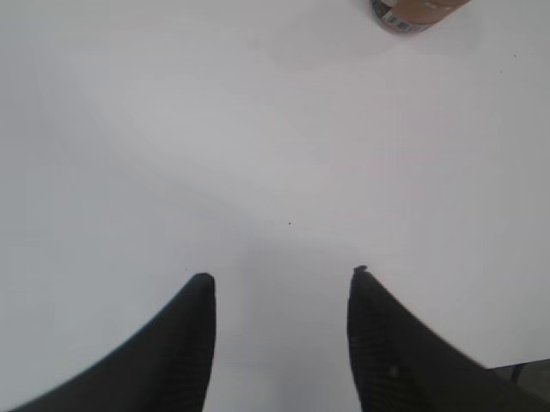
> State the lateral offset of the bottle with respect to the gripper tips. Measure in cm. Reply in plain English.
Just about 8.0 centimetres right.
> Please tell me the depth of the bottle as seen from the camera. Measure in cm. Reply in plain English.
27.4 centimetres.
